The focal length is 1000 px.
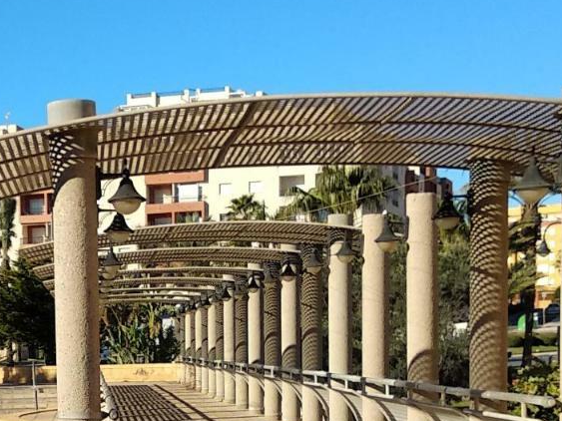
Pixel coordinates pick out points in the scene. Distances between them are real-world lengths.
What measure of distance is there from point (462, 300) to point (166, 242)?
23.3 meters

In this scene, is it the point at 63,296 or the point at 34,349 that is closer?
the point at 63,296

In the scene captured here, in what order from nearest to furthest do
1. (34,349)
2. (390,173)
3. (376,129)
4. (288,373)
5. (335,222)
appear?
(376,129), (335,222), (288,373), (34,349), (390,173)

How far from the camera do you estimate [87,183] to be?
7.97 m

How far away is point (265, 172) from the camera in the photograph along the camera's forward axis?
242ft

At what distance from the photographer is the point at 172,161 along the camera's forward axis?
413 inches

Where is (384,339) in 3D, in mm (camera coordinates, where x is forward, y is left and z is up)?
(14022, -1431, -1801)

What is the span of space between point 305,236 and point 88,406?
8.88 meters

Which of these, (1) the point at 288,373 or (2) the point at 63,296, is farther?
(1) the point at 288,373

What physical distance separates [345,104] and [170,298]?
23909 mm

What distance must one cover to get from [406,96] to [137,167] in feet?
10.8

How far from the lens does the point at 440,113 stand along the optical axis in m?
9.14

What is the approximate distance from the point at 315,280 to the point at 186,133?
9006mm

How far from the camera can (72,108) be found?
7966 mm

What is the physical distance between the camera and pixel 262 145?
10.4 metres

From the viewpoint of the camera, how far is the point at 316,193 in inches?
1857

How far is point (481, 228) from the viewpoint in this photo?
10880 mm

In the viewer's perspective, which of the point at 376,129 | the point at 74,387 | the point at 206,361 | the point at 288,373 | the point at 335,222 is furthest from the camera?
the point at 206,361

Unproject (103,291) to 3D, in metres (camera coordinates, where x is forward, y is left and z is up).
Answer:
(25.56, 4.61, -2.11)

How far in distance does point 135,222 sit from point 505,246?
210 ft

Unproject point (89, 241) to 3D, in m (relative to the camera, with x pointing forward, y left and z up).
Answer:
(7.91, 1.54, -0.25)

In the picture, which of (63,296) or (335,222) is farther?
(335,222)

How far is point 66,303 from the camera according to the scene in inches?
309
